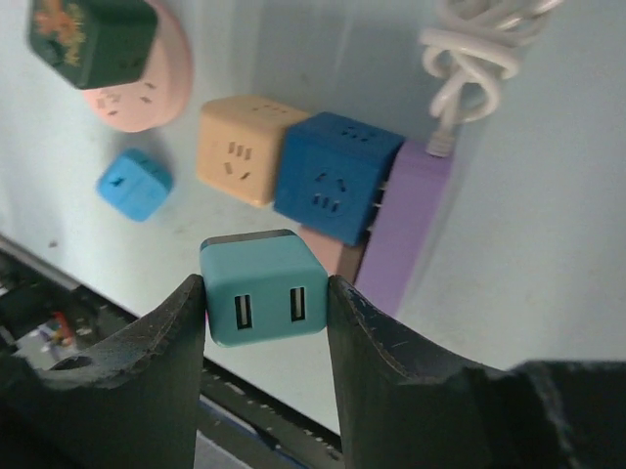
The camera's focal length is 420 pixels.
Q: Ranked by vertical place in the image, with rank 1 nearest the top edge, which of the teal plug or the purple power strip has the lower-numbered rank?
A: the purple power strip
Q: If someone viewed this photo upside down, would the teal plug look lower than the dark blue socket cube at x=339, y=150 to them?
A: no
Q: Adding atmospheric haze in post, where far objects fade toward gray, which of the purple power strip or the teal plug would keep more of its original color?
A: the teal plug
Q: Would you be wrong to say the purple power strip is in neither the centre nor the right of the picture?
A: yes
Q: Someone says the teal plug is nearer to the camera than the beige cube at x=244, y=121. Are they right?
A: yes
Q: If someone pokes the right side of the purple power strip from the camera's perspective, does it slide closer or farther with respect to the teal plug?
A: closer
